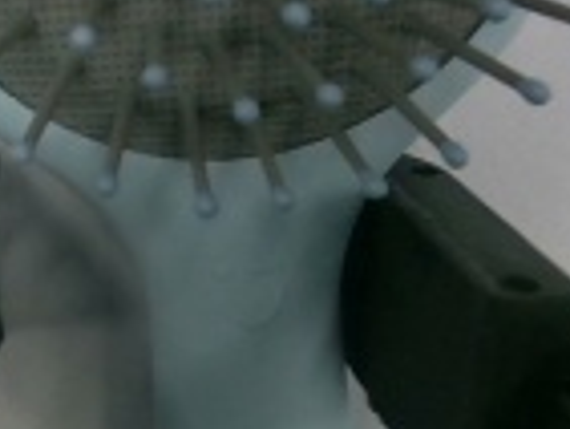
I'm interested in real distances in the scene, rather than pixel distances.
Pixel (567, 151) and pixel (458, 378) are 0.052m apart.
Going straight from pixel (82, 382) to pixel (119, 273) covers 0.016m.
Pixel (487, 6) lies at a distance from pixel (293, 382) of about 0.041m.
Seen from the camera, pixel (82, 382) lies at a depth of 0.114m.
